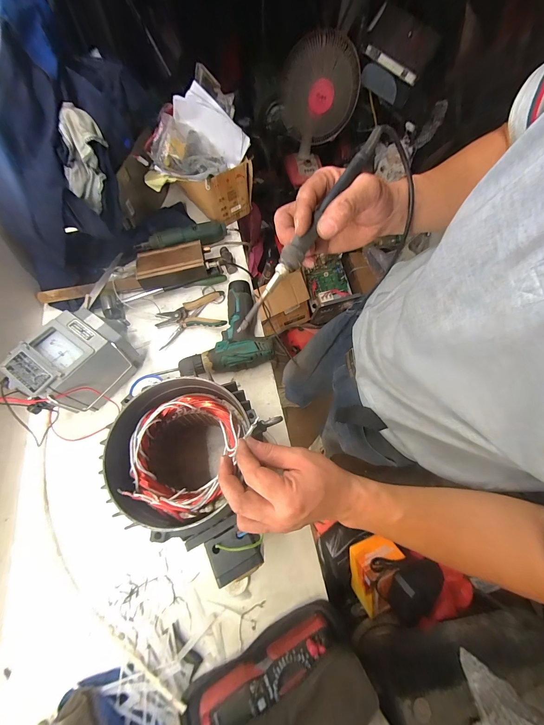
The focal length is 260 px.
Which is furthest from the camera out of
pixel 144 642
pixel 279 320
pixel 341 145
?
pixel 341 145

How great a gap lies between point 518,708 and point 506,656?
0.11m

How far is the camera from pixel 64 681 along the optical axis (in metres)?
0.37

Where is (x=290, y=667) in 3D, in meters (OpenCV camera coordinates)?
(0.024, 0.404, 0.349)

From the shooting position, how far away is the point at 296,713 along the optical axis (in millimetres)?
315

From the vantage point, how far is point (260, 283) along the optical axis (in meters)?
1.10

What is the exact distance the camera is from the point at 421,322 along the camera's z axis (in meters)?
0.29

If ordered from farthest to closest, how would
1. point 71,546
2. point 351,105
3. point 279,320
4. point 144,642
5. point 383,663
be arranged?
point 351,105 → point 279,320 → point 383,663 → point 71,546 → point 144,642

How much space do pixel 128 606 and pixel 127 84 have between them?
0.89m

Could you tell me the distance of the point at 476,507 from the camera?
28.2cm

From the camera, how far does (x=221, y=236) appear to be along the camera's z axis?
68.1cm

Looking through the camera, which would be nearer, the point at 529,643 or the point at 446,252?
the point at 446,252

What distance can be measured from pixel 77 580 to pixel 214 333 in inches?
18.48

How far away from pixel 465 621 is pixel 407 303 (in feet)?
2.12

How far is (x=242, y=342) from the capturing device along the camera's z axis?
0.52 m

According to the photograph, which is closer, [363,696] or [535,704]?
[363,696]

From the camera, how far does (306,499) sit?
242mm

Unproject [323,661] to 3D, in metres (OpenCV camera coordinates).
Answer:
(0.065, 0.375, 0.332)

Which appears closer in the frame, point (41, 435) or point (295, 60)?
point (41, 435)

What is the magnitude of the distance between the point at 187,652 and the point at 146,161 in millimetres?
865

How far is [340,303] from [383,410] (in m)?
0.80

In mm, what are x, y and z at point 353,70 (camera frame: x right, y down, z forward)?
(402, -1431, 1295)

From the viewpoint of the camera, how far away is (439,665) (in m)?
0.47
